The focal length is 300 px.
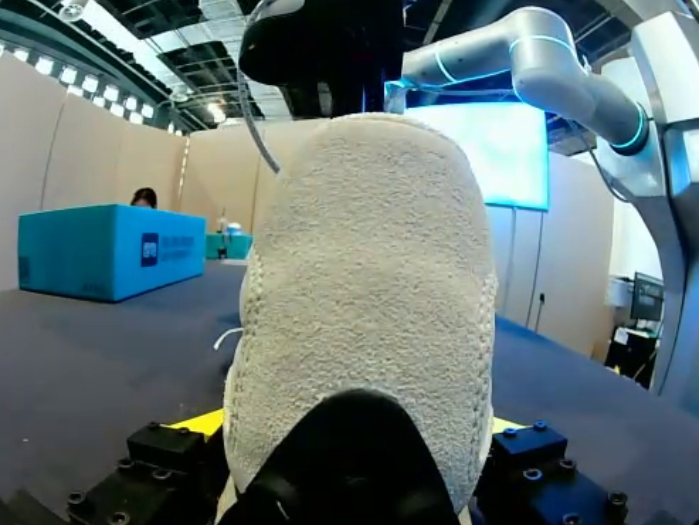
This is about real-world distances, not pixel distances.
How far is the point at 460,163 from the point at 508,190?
1658mm

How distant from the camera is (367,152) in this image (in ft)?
0.236

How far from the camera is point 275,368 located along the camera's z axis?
62 millimetres

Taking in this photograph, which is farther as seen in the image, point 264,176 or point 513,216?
point 264,176

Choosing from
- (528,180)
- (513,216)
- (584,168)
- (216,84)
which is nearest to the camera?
(528,180)

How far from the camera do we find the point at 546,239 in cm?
209.7

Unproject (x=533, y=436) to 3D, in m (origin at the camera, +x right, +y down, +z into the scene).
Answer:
(0.061, 0.055, 0.072)

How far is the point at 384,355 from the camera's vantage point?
61mm

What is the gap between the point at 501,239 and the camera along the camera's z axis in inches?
79.42

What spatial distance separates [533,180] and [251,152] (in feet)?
7.024

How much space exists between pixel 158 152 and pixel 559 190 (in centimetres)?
352.3

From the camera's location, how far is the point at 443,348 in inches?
2.45

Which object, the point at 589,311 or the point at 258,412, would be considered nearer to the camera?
the point at 258,412

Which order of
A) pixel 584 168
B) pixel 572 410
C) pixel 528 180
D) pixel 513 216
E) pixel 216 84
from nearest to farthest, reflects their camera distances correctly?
pixel 572 410 < pixel 528 180 < pixel 513 216 < pixel 584 168 < pixel 216 84

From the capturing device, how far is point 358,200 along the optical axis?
0.228ft

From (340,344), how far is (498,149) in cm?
177.5

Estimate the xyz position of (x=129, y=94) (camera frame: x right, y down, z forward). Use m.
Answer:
(-4.121, -3.375, 3.893)

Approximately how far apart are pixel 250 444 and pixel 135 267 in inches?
17.74

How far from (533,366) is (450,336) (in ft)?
0.904

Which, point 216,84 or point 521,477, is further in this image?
point 216,84

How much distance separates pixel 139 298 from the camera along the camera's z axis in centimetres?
37.0

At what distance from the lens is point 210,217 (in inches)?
95.87

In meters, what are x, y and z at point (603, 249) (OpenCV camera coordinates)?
(2.321, -0.207, 2.025)
